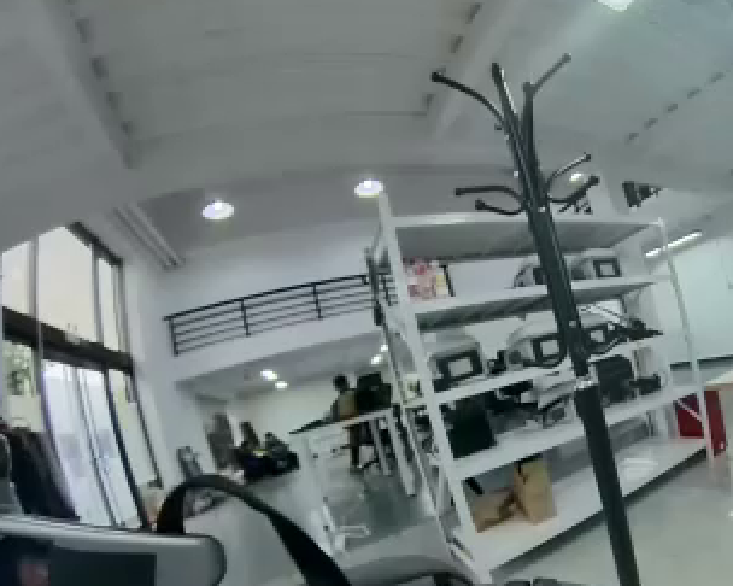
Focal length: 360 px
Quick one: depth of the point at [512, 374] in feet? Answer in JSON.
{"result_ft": 5.4}
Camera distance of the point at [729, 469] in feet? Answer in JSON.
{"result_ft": 4.4}
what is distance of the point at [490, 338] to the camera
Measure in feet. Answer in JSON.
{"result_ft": 21.4}
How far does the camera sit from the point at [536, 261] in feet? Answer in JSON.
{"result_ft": 6.7}
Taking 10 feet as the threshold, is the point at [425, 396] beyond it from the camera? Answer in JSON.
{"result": false}
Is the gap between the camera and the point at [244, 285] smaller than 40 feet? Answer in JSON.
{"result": true}
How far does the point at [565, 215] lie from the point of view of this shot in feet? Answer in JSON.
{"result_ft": 6.5}
